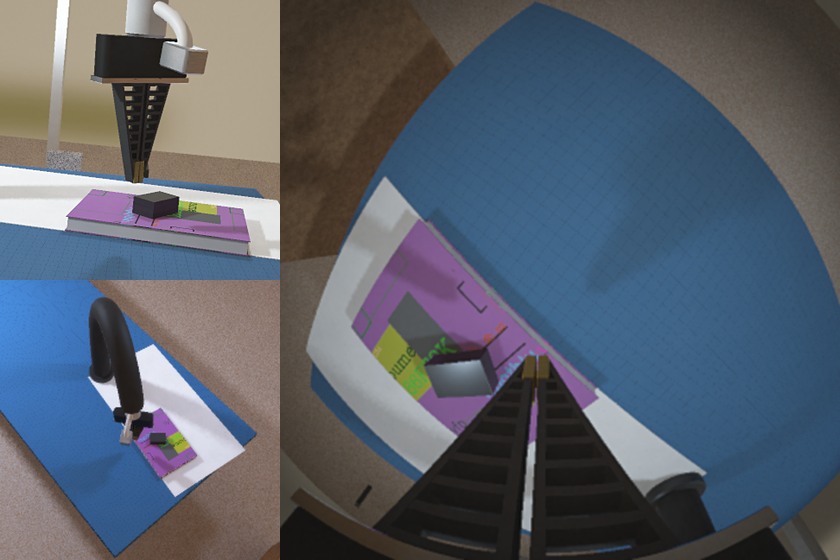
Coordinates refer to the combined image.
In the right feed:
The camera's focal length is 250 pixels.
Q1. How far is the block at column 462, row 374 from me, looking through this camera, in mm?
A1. around 167 mm

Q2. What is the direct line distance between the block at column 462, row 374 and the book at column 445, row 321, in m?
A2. around 0.044 m

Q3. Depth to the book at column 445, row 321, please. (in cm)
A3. around 18.2 cm

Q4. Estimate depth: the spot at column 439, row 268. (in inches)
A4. around 6.9 in

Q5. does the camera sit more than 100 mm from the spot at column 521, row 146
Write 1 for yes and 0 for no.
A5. 1

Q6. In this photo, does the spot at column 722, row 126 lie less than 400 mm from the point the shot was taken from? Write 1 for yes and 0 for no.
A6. 1

